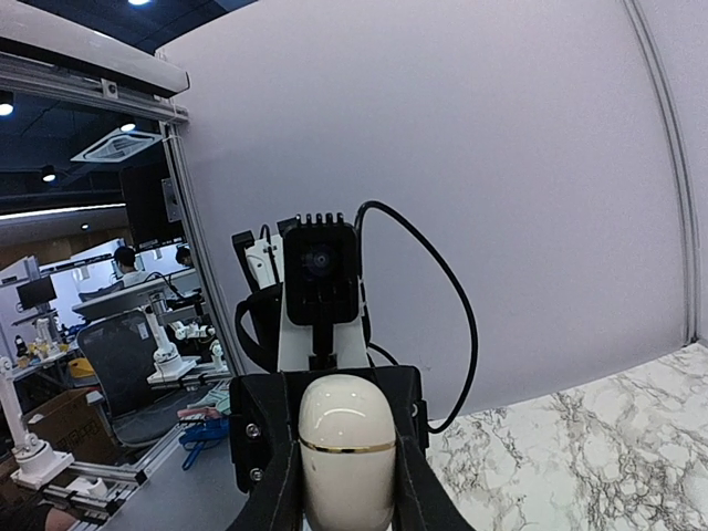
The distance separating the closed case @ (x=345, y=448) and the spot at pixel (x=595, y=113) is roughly 31.1 inches.
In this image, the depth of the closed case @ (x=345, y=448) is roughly 2.9 inches.
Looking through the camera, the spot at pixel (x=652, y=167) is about 23.2 inches away.
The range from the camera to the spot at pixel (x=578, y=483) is 15.4 inches.
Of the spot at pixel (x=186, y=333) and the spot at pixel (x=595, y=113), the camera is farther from the spot at pixel (x=186, y=333).
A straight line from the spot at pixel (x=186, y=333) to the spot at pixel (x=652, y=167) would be 56.7 inches long.
